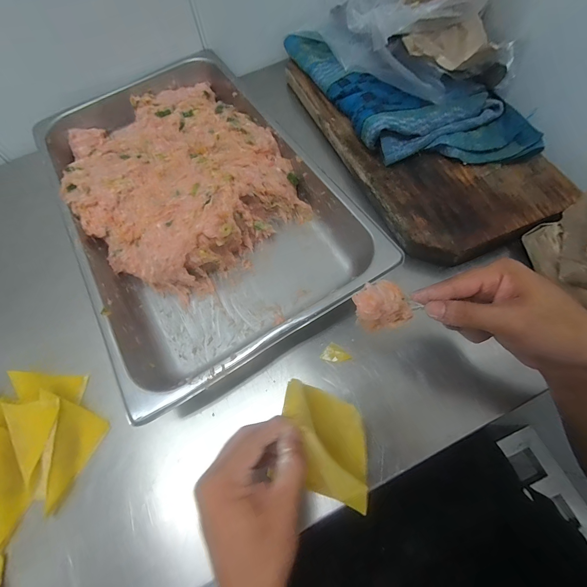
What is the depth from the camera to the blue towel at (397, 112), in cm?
44.8
